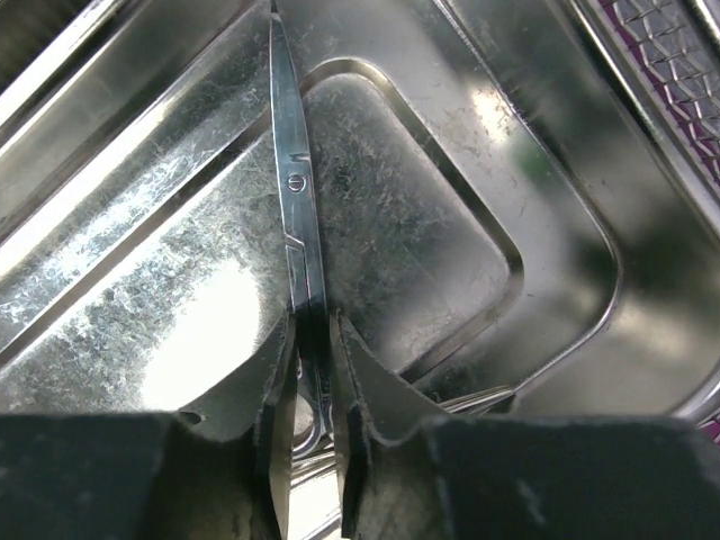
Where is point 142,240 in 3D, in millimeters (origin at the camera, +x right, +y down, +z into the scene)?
(-67, -9, 143)

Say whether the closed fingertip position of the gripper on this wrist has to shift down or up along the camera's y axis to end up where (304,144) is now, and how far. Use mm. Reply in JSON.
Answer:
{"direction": "up", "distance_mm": 53}

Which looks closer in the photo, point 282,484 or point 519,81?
point 282,484

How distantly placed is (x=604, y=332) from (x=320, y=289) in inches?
3.47

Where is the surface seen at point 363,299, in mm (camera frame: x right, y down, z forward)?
(1, 9, 154)

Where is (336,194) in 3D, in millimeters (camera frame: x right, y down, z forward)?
(-7, -23, 145)

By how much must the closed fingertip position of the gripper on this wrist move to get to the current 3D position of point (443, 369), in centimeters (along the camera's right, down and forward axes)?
(4.2, 1.5, 1.3)

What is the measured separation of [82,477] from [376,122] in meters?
0.13

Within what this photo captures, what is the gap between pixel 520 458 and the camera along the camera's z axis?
0.108ft

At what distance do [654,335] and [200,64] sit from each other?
0.14 m

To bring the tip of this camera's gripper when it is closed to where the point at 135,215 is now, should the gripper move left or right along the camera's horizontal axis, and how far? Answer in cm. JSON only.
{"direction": "left", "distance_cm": 5.3}

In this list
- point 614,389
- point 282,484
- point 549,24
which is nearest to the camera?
point 282,484

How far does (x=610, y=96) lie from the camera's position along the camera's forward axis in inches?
4.51

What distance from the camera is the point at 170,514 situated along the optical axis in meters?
0.03

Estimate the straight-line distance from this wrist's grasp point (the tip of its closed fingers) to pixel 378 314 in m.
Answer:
0.02

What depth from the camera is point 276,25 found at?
0.13 metres

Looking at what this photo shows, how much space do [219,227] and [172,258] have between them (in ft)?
0.06

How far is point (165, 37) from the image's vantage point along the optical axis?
0.412ft

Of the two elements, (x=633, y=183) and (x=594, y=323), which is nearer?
(x=633, y=183)

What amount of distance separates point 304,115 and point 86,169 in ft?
0.22

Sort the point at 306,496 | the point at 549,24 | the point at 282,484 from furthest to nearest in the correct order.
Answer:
the point at 306,496
the point at 549,24
the point at 282,484

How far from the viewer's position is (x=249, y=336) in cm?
15.3

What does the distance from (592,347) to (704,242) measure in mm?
50

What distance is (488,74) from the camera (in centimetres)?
14.2

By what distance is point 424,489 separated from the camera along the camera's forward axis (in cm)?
3.7

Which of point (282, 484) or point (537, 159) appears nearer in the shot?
point (282, 484)

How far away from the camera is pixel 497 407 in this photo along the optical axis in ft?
0.54
